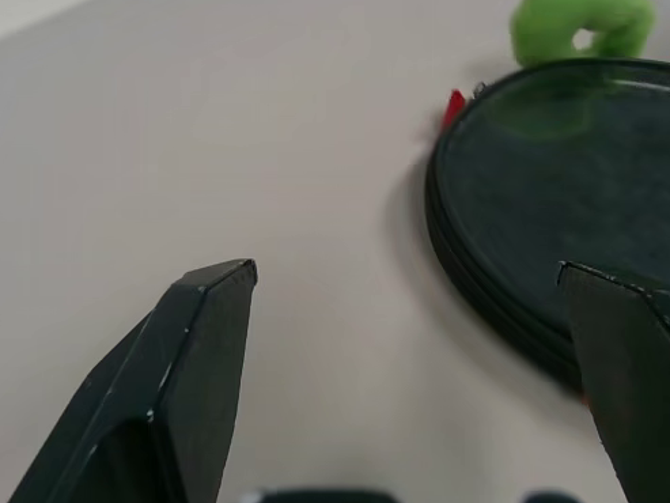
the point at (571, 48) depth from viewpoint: 0.26 metres.
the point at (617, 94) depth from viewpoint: 0.24 metres.
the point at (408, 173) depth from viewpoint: 0.23 metres.
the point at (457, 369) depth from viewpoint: 0.16 metres.
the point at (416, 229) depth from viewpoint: 0.21 metres.
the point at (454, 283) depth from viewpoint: 0.18 metres.
